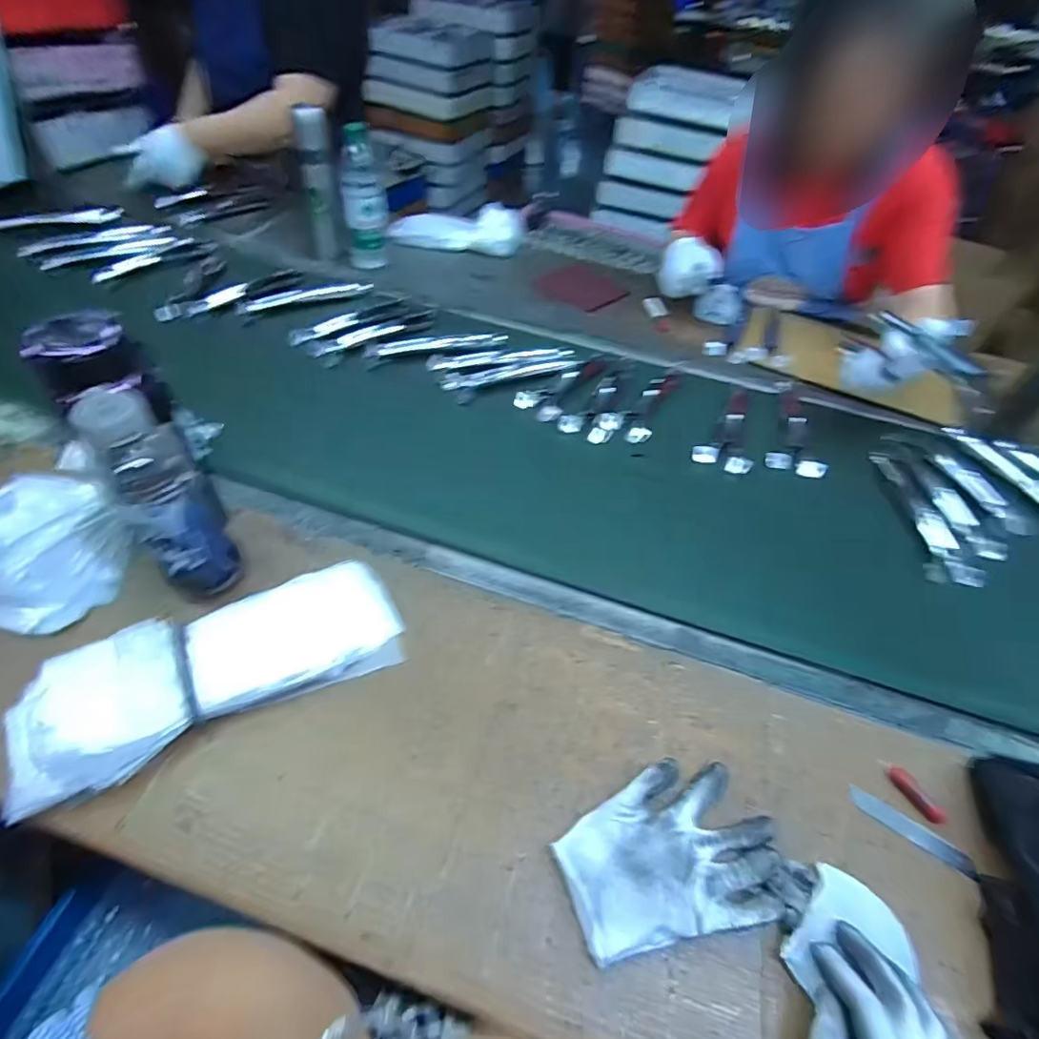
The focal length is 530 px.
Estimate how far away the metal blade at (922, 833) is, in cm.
45.7
